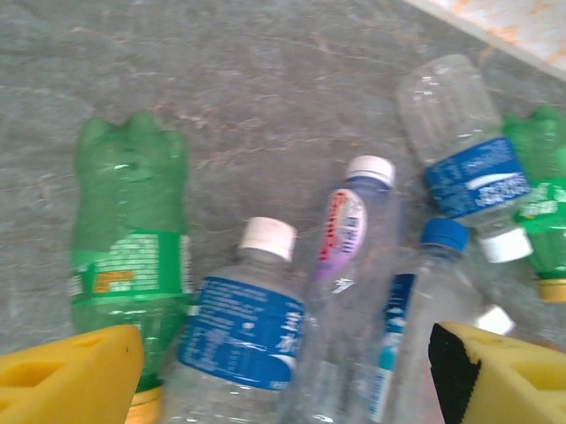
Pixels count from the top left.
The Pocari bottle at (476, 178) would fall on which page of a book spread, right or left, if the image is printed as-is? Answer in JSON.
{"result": "right"}
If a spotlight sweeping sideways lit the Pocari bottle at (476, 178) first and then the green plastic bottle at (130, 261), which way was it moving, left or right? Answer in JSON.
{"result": "left"}
